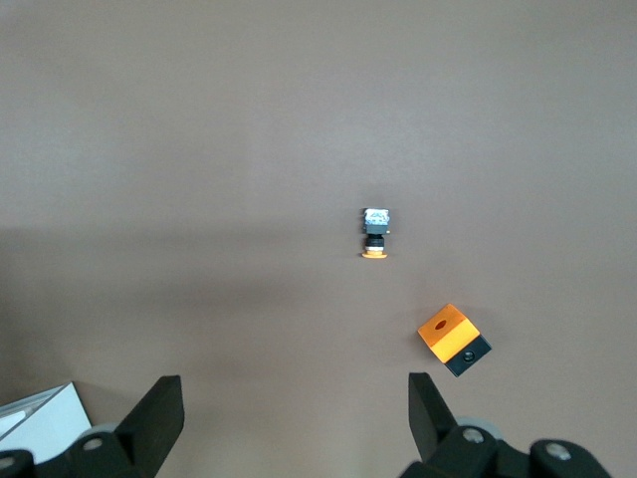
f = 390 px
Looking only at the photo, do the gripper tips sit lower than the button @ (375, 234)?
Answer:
Yes
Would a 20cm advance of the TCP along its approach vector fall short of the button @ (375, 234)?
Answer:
Yes
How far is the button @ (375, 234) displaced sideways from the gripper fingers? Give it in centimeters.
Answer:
9.8cm to the right
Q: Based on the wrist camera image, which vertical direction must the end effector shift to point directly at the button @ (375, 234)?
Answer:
Up
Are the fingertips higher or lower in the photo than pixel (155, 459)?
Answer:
Higher
